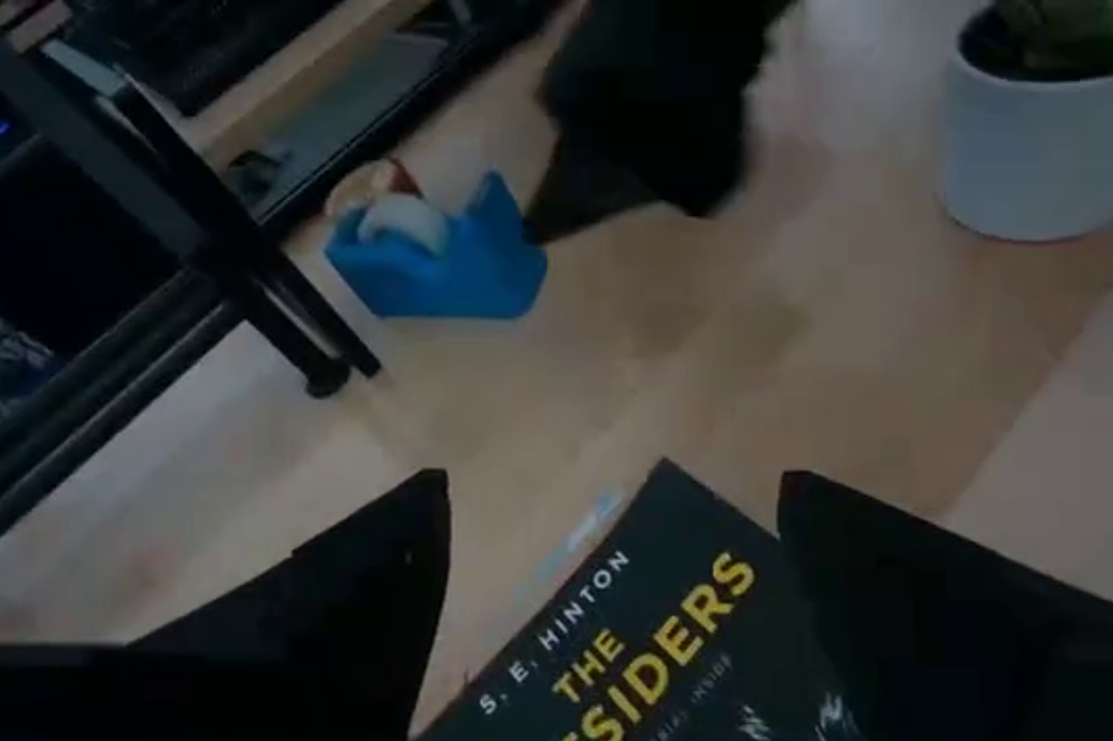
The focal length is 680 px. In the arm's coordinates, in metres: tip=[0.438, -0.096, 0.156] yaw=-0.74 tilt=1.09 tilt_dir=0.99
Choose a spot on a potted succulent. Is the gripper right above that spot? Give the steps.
Potted succulent: at (1072, 69)
Going straight down, the gripper lands at: (697, 697)
Error right in the picture ≈ 0.163 m
Error up in the picture ≈ 0.179 m
Picture right, in the arm's axes = (cos(yaw), sin(yaw)) = (cos(-0.74), sin(-0.74)) = (0.738, -0.674)
Picture up, in the arm's axes = (-sin(yaw), cos(yaw)) = (0.674, 0.738)
Move = error right × picture right + error up × picture up = 0.163 × (0.738, -0.674) + 0.179 × (0.674, 0.738) = (0.241, 0.022) m
Goal = tip + move = (0.438, -0.096) + (0.241, 0.022) = (0.679, -0.074) m
Length of the move = √(0.241² + 0.022²) = 0.242 m
Lined up (within 0.02 m)? 0.242 ≥ 0.02, so no
